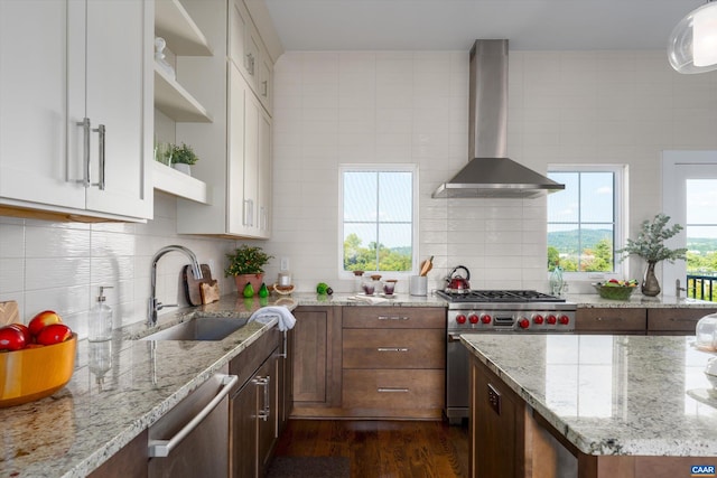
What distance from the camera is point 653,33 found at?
3467mm

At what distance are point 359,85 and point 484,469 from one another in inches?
122

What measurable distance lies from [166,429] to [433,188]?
302cm

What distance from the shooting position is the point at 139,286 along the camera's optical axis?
2145mm

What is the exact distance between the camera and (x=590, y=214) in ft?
12.6

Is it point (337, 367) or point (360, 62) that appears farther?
point (360, 62)

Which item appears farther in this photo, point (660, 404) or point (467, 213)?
point (467, 213)

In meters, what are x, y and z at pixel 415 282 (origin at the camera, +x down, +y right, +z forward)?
(0.35, 0.46, 3.48)

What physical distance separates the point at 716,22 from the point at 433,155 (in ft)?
7.81

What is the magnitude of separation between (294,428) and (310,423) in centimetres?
13

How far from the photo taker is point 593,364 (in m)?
1.35

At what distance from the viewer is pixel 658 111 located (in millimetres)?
3752

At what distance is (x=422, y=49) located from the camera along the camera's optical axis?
372cm

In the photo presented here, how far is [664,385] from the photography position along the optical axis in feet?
3.76

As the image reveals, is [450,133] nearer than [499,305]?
No

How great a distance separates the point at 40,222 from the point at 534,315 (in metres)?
2.89

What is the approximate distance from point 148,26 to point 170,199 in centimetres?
111

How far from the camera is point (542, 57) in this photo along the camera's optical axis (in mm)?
3754

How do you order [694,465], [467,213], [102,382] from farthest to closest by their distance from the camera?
[467,213] > [102,382] > [694,465]

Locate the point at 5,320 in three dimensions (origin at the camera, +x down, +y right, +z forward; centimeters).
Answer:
(24, -103, 126)

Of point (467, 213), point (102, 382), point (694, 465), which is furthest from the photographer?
point (467, 213)

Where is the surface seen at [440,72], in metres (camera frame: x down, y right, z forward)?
(-1.45, 0.72, 3.74)

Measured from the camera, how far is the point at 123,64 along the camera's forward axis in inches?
55.4
